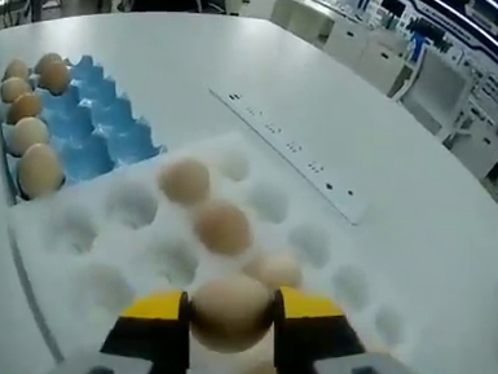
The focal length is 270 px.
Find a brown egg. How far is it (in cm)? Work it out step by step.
Pixel: (184, 180)
Opposite edges: (163, 191), (208, 173)
Span in pixels = sqrt((208 - 163)**2 + (191 - 173)**2) = 48 px
Real span ~ 3.9 cm
Depth = focal length * real span / span in pixels = 270 * 3.9 / 48 = 21.9 cm
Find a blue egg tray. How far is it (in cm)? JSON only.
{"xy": [97, 136], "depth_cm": 22.5}
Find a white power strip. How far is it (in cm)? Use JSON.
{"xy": [325, 180], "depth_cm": 33.4}
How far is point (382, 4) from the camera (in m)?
4.08
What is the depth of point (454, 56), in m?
5.61
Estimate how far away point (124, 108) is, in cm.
27.6
